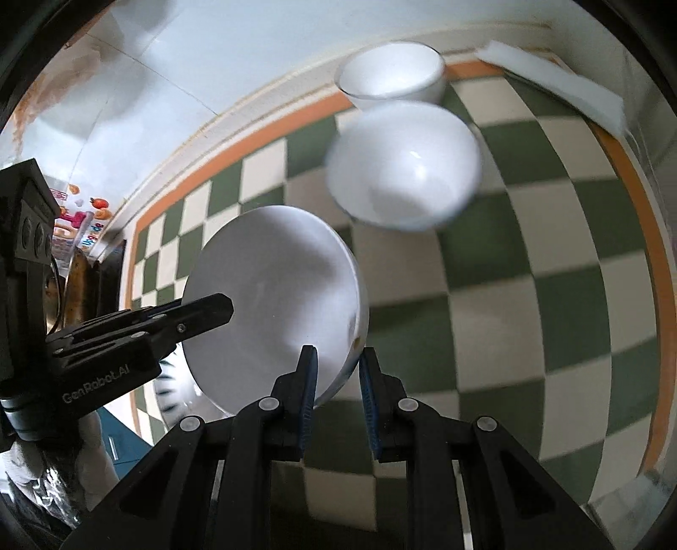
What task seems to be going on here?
A gripper seems to be picking up or moving white bowls, perhaps to stack them.
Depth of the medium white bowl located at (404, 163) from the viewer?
21.0 cm, roughly.
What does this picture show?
Black grippers work with white bowls on a green and cream checkered surface with an orange border.
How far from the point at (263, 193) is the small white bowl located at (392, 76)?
About 20.9 cm apart.
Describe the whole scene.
Three white bowls are in view over a green and cream checkered surface edged in orange, with the nearest one tilted beside black gripper jaws. Another black gripper arm reaches in from the left and touches that bowl. A long, flat white item lies at the far right, and a colorful package with red fruit pictures is at the left against a pale wall.
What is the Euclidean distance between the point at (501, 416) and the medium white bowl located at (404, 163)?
Around 22.9 cm, point to point.
